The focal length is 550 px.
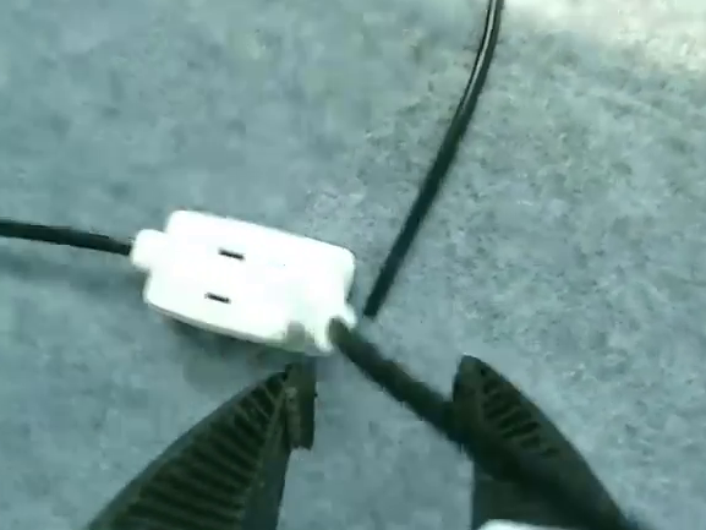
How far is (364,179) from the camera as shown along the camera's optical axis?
13.5 cm

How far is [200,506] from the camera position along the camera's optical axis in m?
0.083

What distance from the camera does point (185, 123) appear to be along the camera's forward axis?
0.452 feet

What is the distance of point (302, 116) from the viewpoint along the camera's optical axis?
0.441 feet

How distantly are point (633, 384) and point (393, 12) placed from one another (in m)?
0.108

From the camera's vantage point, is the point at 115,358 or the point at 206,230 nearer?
the point at 206,230

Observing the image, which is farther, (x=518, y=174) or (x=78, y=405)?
(x=78, y=405)

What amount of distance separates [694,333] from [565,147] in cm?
5.6

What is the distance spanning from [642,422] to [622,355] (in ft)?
0.063

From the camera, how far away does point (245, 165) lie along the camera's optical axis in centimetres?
13.8

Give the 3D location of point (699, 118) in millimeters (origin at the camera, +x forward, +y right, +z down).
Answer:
(127, 80, -34)

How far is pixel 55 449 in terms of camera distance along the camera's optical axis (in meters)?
0.156

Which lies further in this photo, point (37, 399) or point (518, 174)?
point (37, 399)

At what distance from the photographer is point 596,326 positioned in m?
0.136

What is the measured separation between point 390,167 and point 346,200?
1.3 cm

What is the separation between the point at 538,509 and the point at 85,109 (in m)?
0.134

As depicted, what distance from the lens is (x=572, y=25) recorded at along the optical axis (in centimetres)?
12.6

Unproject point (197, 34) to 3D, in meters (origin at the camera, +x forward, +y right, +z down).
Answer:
(0.134, -0.037, -0.055)

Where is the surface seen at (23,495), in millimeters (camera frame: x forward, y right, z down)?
(159, -94, 66)

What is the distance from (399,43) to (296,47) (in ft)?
0.080

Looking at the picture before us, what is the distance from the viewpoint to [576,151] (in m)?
0.130
